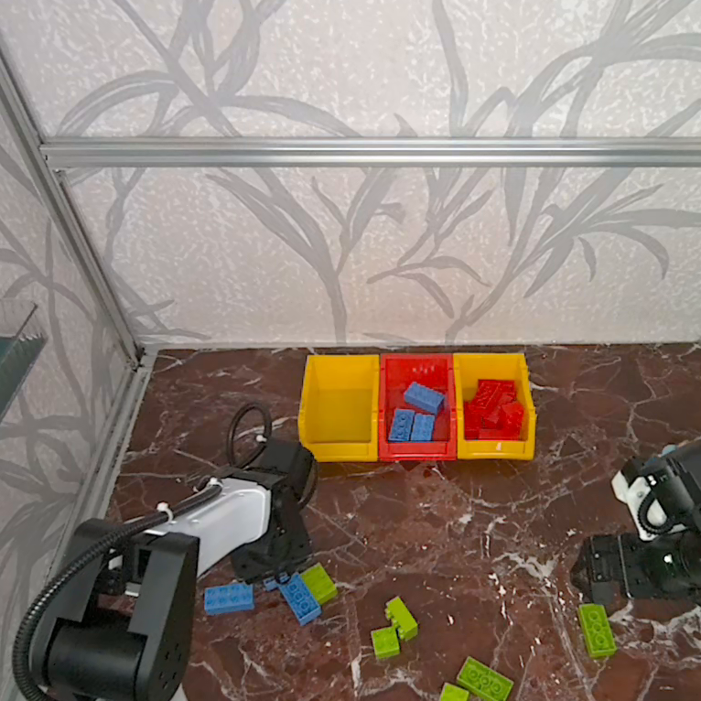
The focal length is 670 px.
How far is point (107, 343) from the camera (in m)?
1.203
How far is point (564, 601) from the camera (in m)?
0.926
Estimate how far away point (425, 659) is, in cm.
87.5
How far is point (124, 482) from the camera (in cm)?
105.2
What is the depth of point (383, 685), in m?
0.856
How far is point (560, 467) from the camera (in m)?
1.068
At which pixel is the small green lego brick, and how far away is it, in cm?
(385, 642), 87.4 cm
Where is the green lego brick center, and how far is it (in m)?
(398, 614), 0.887 m
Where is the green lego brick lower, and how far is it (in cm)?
(476, 675), 84.1 cm
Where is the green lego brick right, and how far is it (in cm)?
(600, 639), 87.3 cm
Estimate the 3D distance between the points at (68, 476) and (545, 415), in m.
0.782
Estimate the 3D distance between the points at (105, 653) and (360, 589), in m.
0.484
